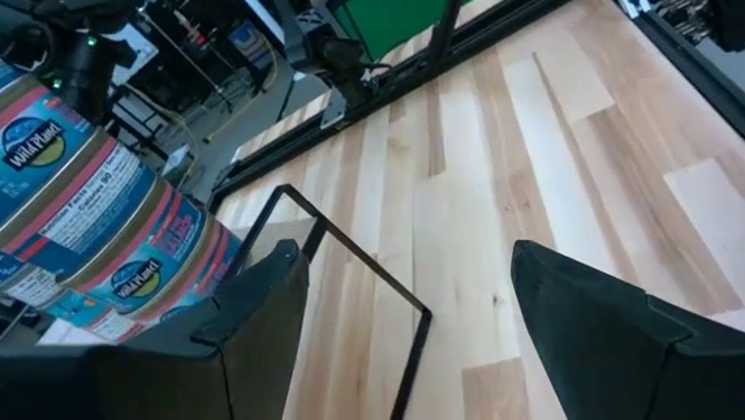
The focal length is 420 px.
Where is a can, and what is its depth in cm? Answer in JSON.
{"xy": [76, 213], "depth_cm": 21.7}
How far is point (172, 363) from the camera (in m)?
0.05
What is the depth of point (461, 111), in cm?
53.5
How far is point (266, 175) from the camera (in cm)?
78.3
